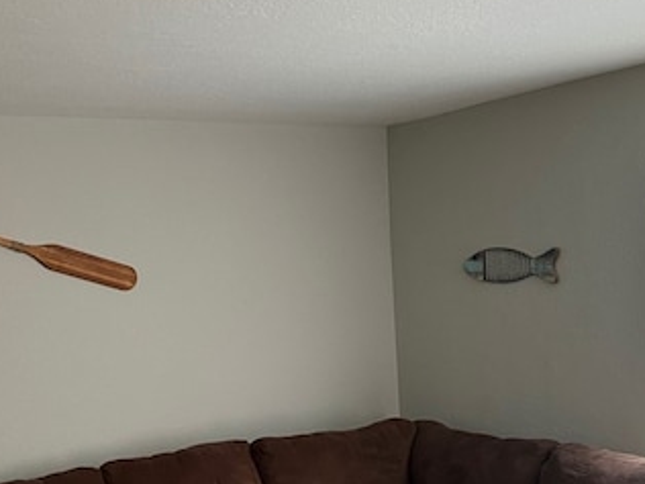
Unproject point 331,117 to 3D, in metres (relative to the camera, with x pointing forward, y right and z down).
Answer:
(4.51, 0.04, -0.56)

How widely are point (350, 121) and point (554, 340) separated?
1.43m

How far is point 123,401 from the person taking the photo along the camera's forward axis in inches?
164

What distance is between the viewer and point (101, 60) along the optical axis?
3.08m

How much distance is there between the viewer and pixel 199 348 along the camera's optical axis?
436 cm

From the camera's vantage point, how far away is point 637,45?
129 inches

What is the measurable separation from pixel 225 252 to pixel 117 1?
211 cm

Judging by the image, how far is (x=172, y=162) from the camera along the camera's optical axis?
14.3 feet

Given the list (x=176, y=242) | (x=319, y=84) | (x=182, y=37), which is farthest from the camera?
(x=176, y=242)

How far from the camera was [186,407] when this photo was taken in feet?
14.1

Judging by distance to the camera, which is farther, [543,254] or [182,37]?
[543,254]

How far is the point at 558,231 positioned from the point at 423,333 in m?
1.00

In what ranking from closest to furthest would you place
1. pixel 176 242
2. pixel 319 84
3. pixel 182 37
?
pixel 182 37 → pixel 319 84 → pixel 176 242

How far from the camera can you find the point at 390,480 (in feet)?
13.7

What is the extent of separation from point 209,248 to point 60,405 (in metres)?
0.97

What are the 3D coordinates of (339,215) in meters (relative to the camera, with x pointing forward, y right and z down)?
(4.81, 0.08, -0.13)

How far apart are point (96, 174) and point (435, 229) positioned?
1.60 metres

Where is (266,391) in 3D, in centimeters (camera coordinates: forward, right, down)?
(452, -26, 70)

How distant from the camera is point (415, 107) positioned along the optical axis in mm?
4336

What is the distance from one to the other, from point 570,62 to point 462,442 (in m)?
1.60

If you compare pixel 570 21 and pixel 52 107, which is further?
pixel 52 107

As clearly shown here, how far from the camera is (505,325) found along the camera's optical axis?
4.27 meters

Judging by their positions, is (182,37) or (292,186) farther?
(292,186)
